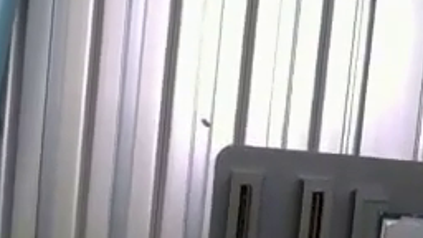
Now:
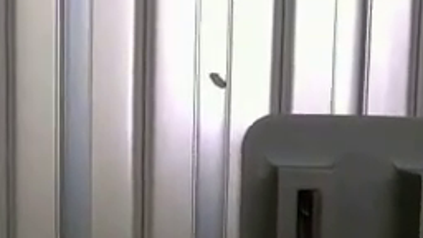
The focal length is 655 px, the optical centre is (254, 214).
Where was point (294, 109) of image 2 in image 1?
[246, 142]
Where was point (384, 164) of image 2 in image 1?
[291, 175]
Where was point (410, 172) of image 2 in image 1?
[302, 180]
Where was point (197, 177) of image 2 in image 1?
[190, 177]
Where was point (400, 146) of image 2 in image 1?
[301, 166]
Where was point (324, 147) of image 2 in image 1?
[259, 163]
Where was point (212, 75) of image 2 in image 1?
[202, 120]
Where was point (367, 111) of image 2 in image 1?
[286, 145]
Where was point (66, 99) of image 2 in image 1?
[121, 127]
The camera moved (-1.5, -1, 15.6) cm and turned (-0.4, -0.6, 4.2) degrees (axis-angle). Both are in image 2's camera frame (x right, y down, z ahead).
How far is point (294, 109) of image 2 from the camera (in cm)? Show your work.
Same point in image 1: (246, 142)
Lens distortion: small
Corrected for the turn = (246, 142) rotated by (0.4, 0.6, -4.2) degrees = (247, 138)
Shift in x = 247 − 294 = -47 px
Pixels from centre = 247 − 254 = -7 px
Depth = (focal length × move right − pixels from centre × move ahead) / shift = (655 × (-1.5) − (-7) × 15.6) / (-47) = (-982.5 − (-109.2)) / (-47) = -873.3 / (-47) = 18.6 cm
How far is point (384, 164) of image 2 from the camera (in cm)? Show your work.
Same point in image 1: (291, 175)
Lens distortion: small
Corrected for the turn = (291, 175) rotated by (0.4, 0.6, -4.2) degrees = (295, 168)
Shift in x = 295 − 384 = -89 px
Pixels from centre = 295 − 254 = 41 px
Depth = (focal length × move right − pixels from centre × move ahead) / shift = (655 × (-1.5) − 41 × 15.6) / (-89) = (-982.5 − 639.6) / (-89) = -1622.1 / (-89) = 18.2 cm
